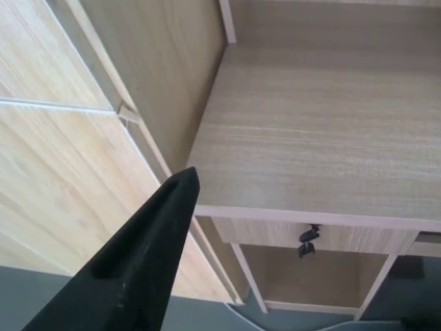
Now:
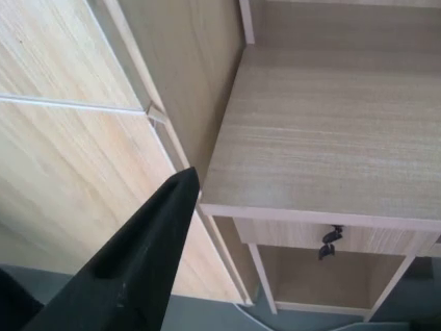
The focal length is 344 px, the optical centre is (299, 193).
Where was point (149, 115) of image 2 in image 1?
[120, 114]
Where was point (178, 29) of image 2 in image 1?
[150, 29]
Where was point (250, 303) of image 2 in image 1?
[240, 302]
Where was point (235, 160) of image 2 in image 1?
[212, 160]
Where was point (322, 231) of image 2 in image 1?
[299, 230]
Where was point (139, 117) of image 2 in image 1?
[110, 116]
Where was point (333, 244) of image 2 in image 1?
[311, 242]
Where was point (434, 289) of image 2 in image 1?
[424, 288]
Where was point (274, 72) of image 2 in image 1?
[254, 71]
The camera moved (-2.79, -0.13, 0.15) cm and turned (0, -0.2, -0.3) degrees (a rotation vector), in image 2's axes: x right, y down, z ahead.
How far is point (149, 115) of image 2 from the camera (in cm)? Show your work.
Match in image 1: (120, 114)
Lens distortion: small
Corrected for the turn = (120, 114) rotated by (0, 0.2, 0.3) degrees = (122, 113)
Parallax in x = 122 − 149 = -27 px
Pixels from centre = 122 − 299 = -177 px
Depth = (focal length × move right − pixels from centre × move ahead) / parallax = (344 × (-2.79) − (-177) × 0.15) / (-27) = (-959.76 − (-26.55)) / (-27) = -933.21 / (-27) = 34.6 cm
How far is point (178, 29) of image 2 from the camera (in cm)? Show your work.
Match in image 1: (150, 29)
Lens distortion: small
Corrected for the turn = (150, 29) rotated by (0, 0.2, 0.3) degrees = (152, 28)
Parallax in x = 152 − 178 = -26 px
Pixels from centre = 152 − 299 = -147 px
Depth = (focal length × move right − pixels from centre × move ahead) / parallax = (344 × (-2.79) − (-147) × 0.15) / (-26) = (-959.76 − (-22.05)) / (-26) = -937.71 / (-26) = 36.1 cm
